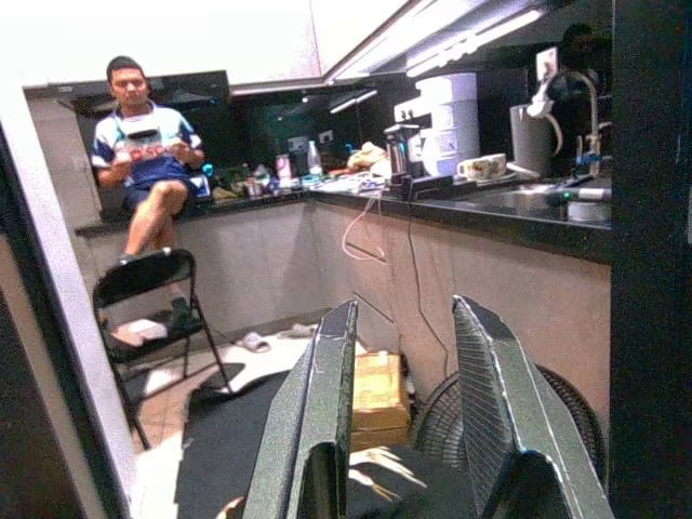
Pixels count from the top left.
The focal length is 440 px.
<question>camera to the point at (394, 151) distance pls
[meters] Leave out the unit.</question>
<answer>1.891</answer>
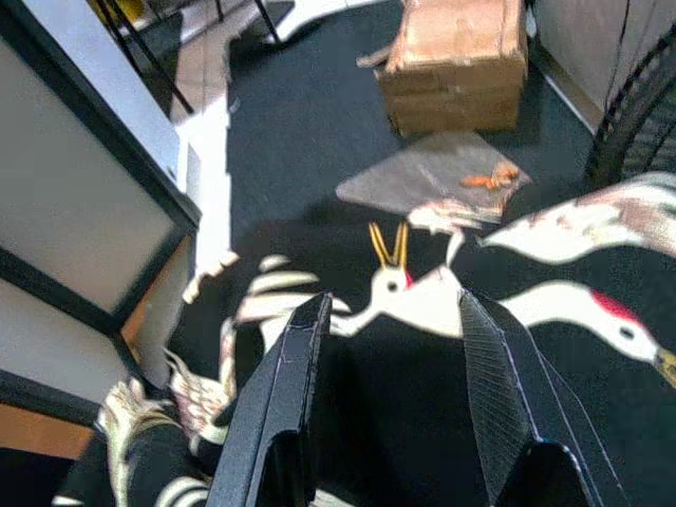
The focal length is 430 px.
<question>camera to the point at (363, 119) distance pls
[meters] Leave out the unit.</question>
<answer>1.120</answer>
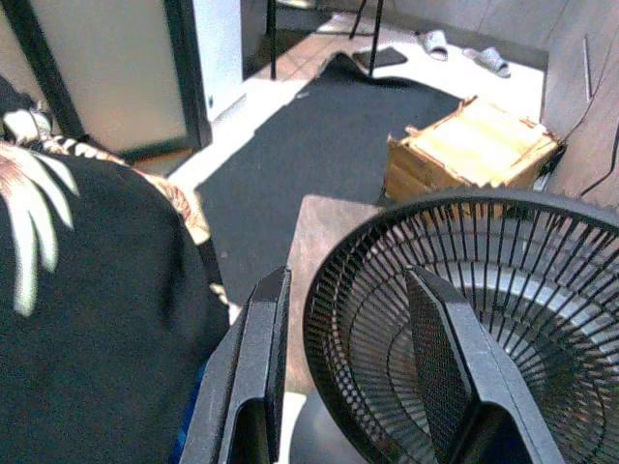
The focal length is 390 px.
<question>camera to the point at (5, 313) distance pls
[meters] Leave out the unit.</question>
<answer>0.140</answer>
